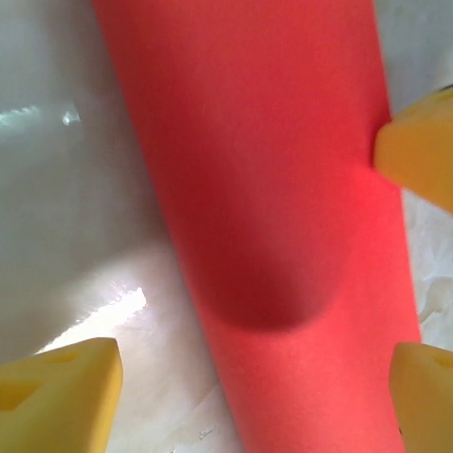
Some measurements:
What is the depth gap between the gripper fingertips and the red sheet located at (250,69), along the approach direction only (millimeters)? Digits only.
25
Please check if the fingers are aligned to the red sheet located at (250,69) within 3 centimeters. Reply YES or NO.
NO.
